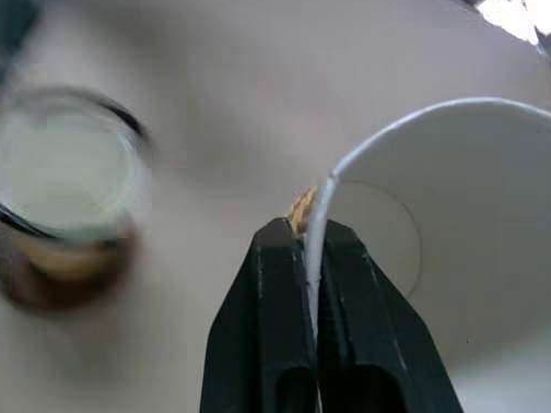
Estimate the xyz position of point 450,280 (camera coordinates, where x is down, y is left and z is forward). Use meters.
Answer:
(0.023, -0.055, 0.139)

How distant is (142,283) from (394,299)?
27.8 centimetres

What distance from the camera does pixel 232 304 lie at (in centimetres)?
6.9

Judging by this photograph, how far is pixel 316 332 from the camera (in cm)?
6.9

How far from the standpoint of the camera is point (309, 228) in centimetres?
7.4

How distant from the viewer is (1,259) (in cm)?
28.2

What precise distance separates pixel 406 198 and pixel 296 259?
0.239 feet

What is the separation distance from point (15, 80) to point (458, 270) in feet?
1.14

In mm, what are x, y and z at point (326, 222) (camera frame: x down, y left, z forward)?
(3, -9, 75)

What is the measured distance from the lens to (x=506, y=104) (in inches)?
3.08

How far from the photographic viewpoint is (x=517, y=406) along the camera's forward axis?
11.7cm

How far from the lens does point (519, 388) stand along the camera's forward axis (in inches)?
4.68

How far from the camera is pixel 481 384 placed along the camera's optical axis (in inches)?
4.87

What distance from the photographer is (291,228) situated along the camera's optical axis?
0.269 ft

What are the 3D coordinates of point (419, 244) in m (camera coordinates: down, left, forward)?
(0.012, -0.046, 0.143)
